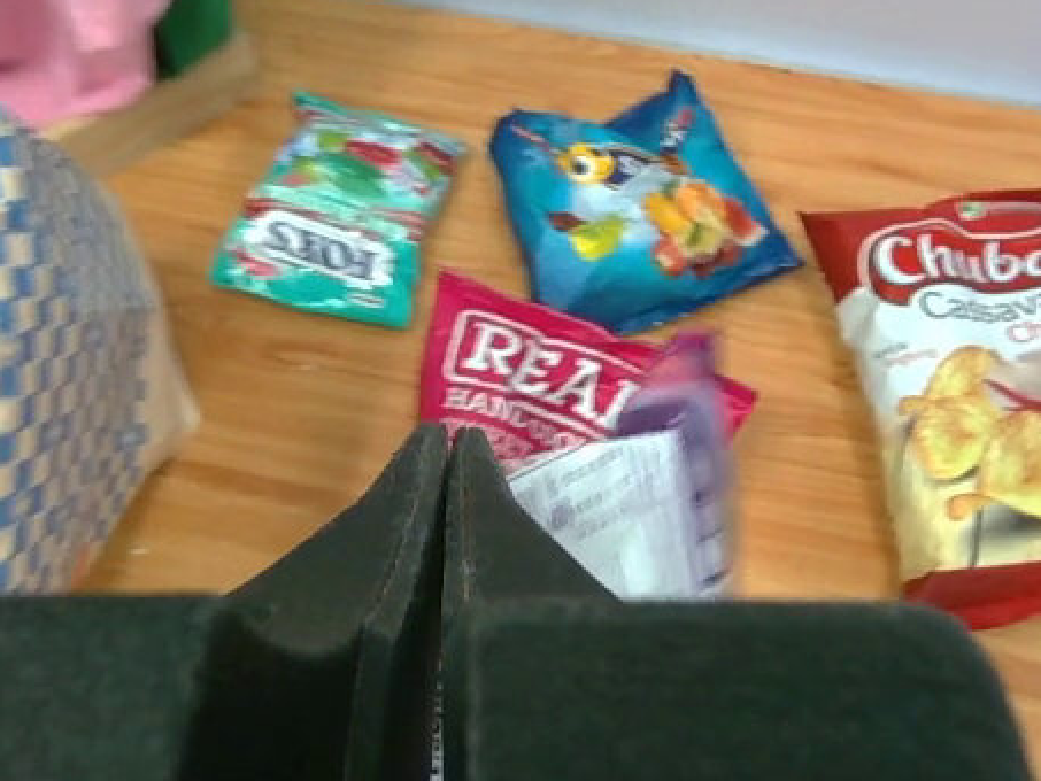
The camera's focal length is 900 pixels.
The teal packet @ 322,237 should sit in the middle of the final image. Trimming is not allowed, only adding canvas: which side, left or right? Left.
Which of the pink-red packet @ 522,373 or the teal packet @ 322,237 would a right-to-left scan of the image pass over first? The pink-red packet.
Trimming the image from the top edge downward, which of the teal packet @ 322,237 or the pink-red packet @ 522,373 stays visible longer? The pink-red packet.
